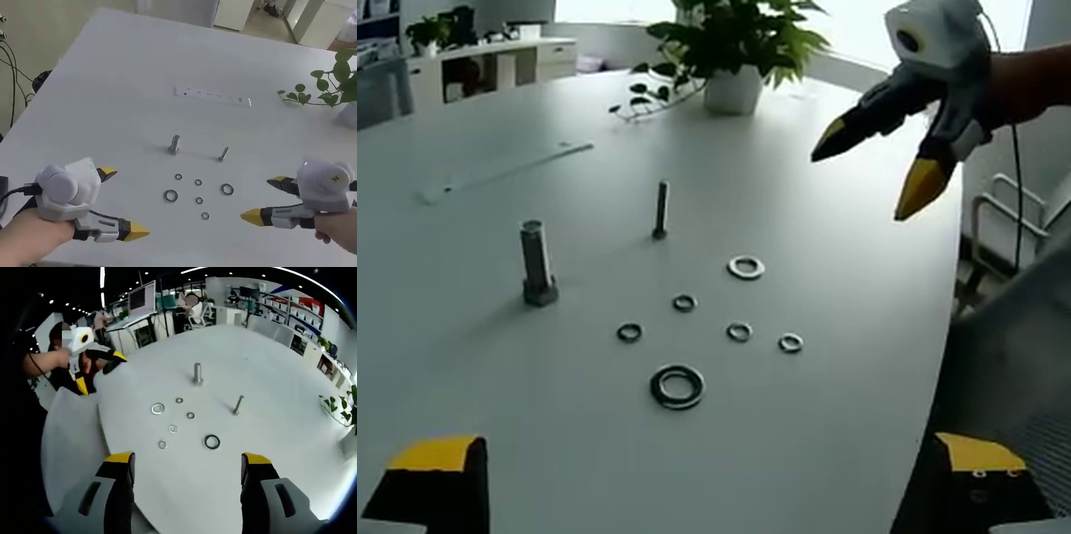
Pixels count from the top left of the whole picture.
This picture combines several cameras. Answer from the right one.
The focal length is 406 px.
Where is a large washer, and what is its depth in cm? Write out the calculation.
Pixel: (678, 387)
Endpoints: (650, 387), (704, 387)
Size in pixels = 704 - 650 = 54 px
Physical size ~ 3.5 cm
Distance from the camera = focal length * physical size / size in pixels = 406 * 3.5 / 54 = 26.3 cm
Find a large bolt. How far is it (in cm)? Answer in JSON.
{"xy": [534, 265], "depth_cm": 29.6}
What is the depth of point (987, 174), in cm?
186.8
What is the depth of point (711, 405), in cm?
25.3
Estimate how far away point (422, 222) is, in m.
0.395
